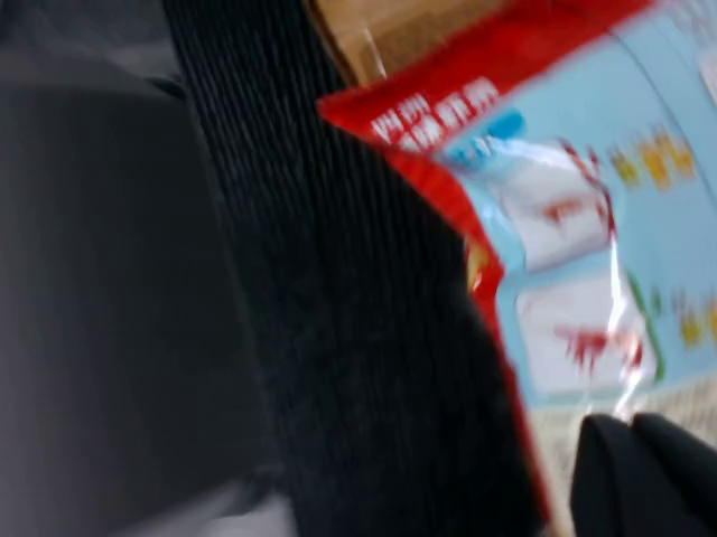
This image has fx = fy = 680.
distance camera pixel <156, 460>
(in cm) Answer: About 28.2 cm from the camera.
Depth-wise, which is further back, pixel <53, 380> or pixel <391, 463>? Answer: Pixel <53, 380>, I'd say.
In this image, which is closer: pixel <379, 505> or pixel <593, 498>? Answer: Pretty sure it's pixel <593, 498>.
